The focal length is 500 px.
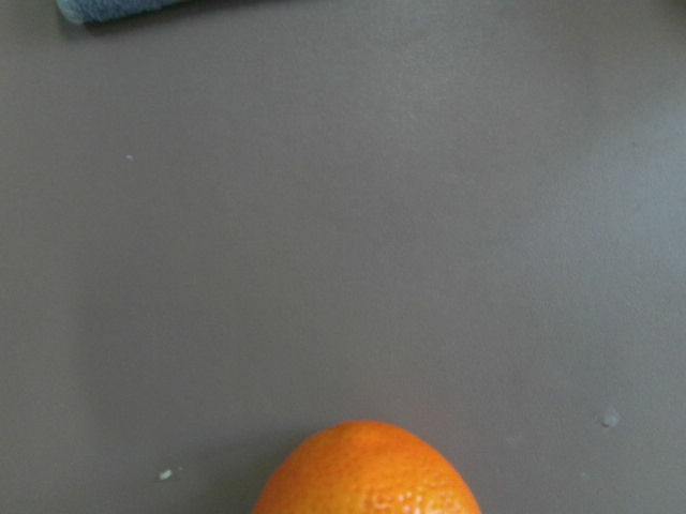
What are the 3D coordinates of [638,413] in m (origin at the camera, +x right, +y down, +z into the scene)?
(0.106, 0.057, 0.179)

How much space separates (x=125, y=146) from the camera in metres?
0.188

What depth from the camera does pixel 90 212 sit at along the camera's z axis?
0.186 m

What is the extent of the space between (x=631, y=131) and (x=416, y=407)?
13.3 centimetres

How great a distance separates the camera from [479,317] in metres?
0.182

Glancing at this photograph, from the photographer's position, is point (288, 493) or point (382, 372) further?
point (382, 372)

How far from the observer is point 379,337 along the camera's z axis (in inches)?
7.14

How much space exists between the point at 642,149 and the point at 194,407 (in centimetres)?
19.3

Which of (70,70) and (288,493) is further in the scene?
(70,70)

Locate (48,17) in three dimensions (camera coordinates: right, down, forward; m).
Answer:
(-0.116, -0.093, 0.193)

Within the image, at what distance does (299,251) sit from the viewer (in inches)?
7.27

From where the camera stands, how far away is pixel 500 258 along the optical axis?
0.184 metres

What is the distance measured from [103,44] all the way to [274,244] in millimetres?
103

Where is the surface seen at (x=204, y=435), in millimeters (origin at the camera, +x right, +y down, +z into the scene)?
(-50, 65, 178)

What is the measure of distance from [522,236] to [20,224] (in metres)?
0.188

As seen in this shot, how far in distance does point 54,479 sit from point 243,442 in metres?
0.069

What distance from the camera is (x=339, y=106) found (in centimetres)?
19.0

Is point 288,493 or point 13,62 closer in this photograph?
point 288,493

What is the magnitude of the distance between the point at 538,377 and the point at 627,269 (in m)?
0.052

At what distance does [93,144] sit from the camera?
0.188m

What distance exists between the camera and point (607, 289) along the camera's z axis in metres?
0.183
